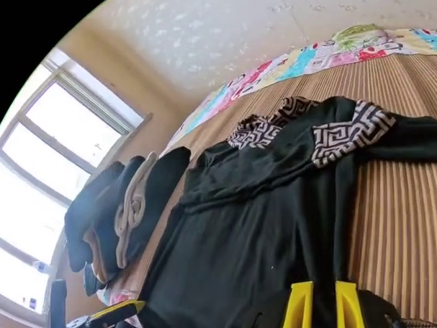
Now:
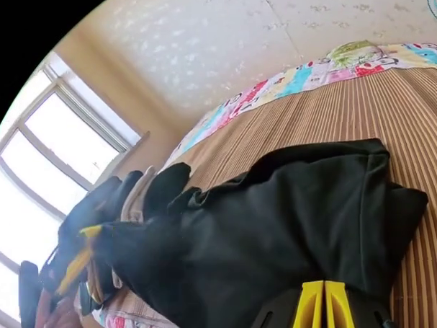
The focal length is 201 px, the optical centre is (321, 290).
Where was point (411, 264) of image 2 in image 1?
[387, 248]
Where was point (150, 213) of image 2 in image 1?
[152, 197]
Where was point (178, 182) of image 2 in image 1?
[179, 166]
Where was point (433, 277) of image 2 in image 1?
[405, 260]
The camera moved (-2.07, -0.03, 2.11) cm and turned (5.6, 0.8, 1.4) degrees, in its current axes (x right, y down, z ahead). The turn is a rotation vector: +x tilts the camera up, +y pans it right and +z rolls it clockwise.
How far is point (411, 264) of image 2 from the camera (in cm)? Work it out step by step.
Same point in image 1: (387, 248)
Lens distortion: too large to triangulate
Depth: about 16.4 cm
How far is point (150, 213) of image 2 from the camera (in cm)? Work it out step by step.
Same point in image 1: (152, 197)
Lens distortion: too large to triangulate
Depth: about 39.1 cm
